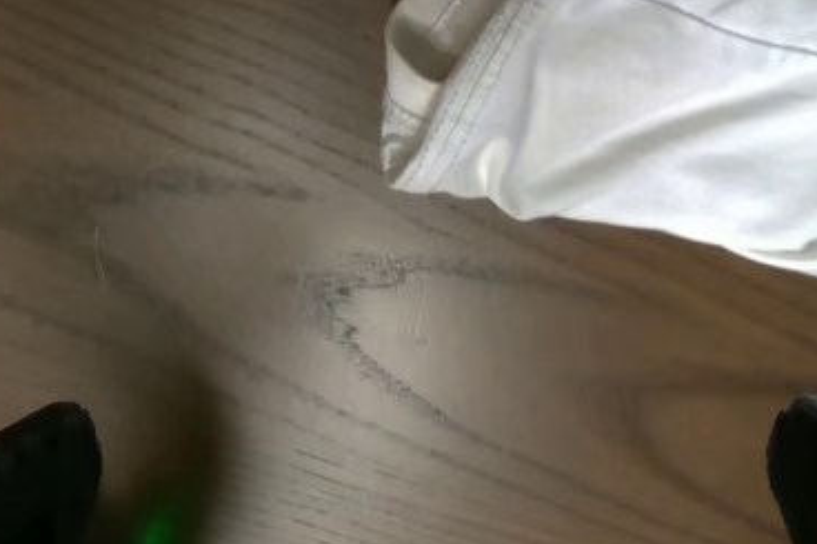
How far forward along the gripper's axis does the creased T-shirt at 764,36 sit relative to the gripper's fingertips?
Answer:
About 0.118 m along the axis.
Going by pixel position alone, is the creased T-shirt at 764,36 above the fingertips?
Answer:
Yes.
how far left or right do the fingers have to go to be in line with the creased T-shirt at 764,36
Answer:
0.088 m to the right or so.
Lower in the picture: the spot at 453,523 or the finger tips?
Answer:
In the picture, the spot at 453,523 appears lower than the finger tips.
